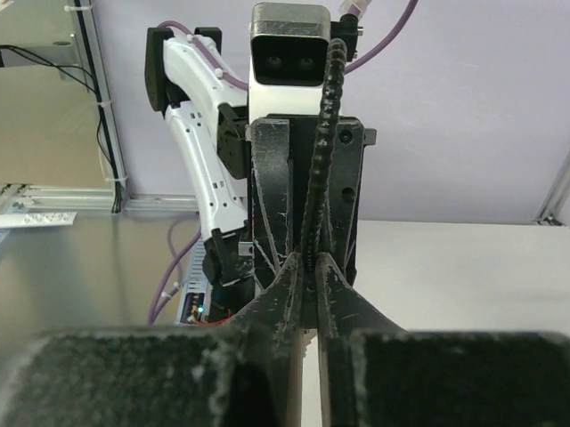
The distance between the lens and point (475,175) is 88 cm.
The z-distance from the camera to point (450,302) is 65 cm.
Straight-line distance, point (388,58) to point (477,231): 42 cm.
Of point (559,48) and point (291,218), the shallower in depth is point (291,218).
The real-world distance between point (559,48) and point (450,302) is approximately 55 cm.
